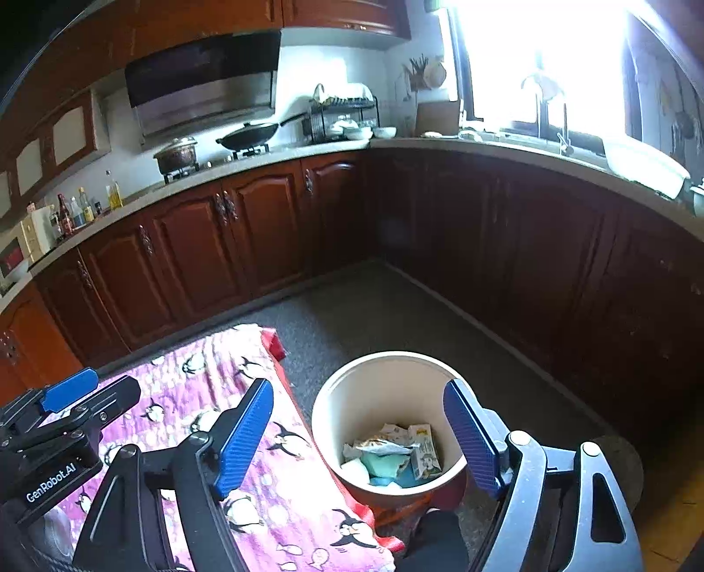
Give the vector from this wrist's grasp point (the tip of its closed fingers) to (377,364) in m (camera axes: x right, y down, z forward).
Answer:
(0.042, 0.060, 0.374)

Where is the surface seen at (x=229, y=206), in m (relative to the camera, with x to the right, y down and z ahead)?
(-0.581, -0.497, 1.096)

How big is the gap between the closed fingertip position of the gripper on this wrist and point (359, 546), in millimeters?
152

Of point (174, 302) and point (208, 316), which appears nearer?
point (174, 302)

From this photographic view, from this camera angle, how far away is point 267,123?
1.115 meters

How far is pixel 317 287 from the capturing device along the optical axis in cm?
157.4

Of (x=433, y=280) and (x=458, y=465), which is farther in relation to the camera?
(x=433, y=280)

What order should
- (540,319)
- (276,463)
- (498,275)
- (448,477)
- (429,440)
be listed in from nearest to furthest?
(276,463) < (448,477) < (429,440) < (540,319) < (498,275)

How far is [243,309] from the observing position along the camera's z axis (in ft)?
4.598

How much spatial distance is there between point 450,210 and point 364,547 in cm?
112.2

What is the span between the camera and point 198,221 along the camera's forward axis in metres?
1.051

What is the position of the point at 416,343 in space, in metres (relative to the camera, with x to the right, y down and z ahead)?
(0.266, 0.132, 1.150)

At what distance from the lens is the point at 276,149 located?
1314 mm

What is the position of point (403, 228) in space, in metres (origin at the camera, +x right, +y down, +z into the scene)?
(0.252, -0.439, 1.340)

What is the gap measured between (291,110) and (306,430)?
1.873 meters

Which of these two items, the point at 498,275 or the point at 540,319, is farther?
the point at 498,275

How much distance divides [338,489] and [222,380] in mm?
244

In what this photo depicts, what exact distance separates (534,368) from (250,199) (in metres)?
1.444

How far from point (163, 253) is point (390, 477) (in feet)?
4.164

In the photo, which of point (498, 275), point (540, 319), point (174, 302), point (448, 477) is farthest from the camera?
point (174, 302)

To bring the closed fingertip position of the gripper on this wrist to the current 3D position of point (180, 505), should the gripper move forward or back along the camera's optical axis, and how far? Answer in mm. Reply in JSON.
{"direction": "back", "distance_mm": 82}

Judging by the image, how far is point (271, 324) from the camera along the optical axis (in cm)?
135.2

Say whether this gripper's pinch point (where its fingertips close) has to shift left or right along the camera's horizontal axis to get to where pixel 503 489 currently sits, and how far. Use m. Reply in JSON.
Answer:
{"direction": "right", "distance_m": 0.044}

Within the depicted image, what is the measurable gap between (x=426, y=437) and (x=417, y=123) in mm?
1877

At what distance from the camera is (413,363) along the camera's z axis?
49.6 cm

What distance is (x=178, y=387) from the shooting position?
1.188 feet

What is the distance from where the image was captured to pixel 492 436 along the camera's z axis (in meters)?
0.078
